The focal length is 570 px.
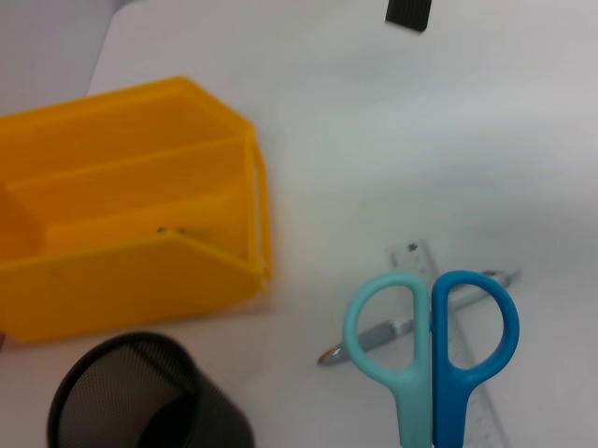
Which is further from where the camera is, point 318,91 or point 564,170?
point 318,91

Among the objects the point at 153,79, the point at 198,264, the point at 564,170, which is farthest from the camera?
the point at 153,79

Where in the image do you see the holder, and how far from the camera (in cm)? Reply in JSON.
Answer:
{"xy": [140, 397], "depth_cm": 35.7}

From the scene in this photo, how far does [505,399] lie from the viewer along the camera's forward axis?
0.34 m

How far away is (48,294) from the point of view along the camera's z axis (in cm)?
36.8

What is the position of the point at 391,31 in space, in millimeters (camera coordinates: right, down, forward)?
(96, -191, 560)

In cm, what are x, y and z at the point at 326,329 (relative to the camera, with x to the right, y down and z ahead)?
(2.4, 7.2, 39.7)

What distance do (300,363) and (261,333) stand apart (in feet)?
0.12

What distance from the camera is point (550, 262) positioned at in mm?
389

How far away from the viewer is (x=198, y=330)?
0.42 metres

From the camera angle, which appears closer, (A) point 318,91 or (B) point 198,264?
(B) point 198,264

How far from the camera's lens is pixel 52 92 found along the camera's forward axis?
0.55m

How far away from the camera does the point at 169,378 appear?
0.35 m

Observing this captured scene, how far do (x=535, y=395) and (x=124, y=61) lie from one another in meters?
0.52

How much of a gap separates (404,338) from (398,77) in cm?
25.6

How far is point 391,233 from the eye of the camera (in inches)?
16.93

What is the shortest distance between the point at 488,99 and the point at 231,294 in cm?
27.4

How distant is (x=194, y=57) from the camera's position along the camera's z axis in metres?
0.61
